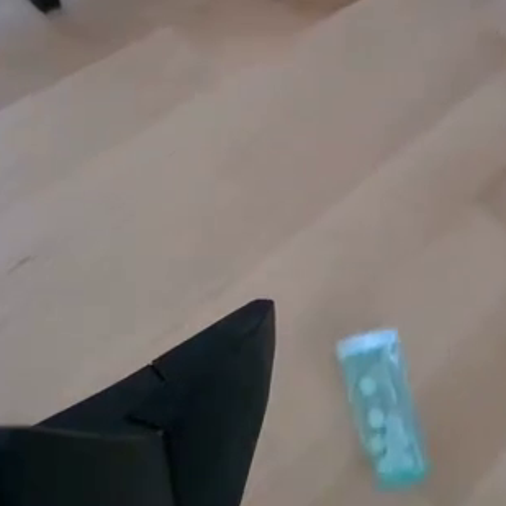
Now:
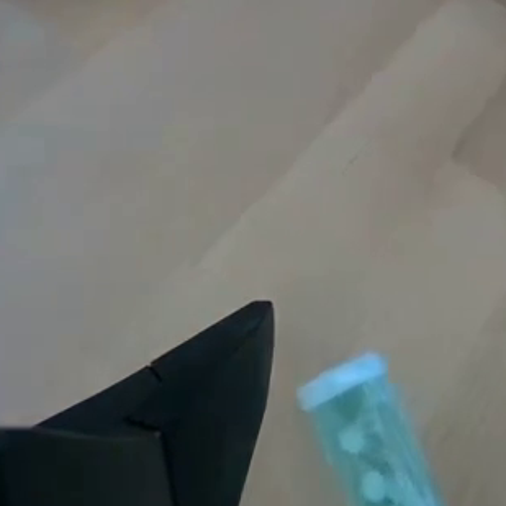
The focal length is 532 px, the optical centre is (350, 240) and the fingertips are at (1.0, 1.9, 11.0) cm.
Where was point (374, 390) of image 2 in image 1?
[388, 353]
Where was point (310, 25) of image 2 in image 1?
[387, 81]
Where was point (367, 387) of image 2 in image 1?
[384, 350]
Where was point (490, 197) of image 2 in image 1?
[498, 235]
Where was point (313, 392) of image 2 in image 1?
[347, 346]
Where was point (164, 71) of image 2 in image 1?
[276, 101]
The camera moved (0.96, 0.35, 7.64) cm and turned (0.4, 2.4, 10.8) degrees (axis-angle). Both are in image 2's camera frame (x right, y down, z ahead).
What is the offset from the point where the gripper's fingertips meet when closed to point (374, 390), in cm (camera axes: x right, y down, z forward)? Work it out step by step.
Match in image 1: (388, 353)
Lens distortion: small
Corrected for the turn = (388, 353) rotated by (-0.4, -2.4, -10.8) degrees = (387, 350)
Disparity in y = 350 − 390 = -40 px
Pixels from centre = 350 − 240 = 110 px
Depth = (focal length × move down − pixels from centre × move ahead) ÷ disparity = (532 × 0.35 − 110 × 7.64) ÷ (-40) = (186.2 − 840.4) ÷ (-40) = -654.2 ÷ (-40) = 16.4 cm
Right of the camera = (x − centre x) × depth ÷ focal length = (374 − 350) × 16.4 ÷ 532 = 0.7 cm
Down from the camera = (y − centre y) × depth ÷ focal length = (390 − 240) × 16.4 ÷ 532 = 4.6 cm
Offset = (right, down, depth) − fingertips = (0.7, 4.6, 16.4) − (1.0, 1.9, 11.0) = (-0.3, 2.7, 5.4) cm
Between the fingers? no
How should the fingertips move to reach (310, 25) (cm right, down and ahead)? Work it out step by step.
Match in image 1: (387, 81)
Lens distortion: small
Corrected for the turn = (387, 81) rotated by (-0.4, -2.4, -10.8) degrees = (335, 83)
Disparity in y = 83 − 25 = 58 px
Pixels from centre = 83 − 240 = -157 px
Depth = (focal length × move down − pixels from centre × move ahead) ÷ disparity = (532 × 0.35 − (-157) × 7.64) ÷ 58 = (186.2 − (-1199.48)) ÷ 58 = 1385.68 ÷ 58 = 23.9 cm
Right of the camera = (x − centre x) × depth ÷ focal length = (310 − 350) × 23.9 ÷ 532 = -1.8 cm
Down from the camera = (y − centre y) × depth ÷ focal length = (25 − 240) × 23.9 ÷ 532 = -9.7 cm
Offset = (right, down, depth) − fingertips = (-1.8, -9.7, 23.9) − (1.0, 1.9, 11.0) = (-2.8, -11.6, 12.9) cm
Between the fingers? no
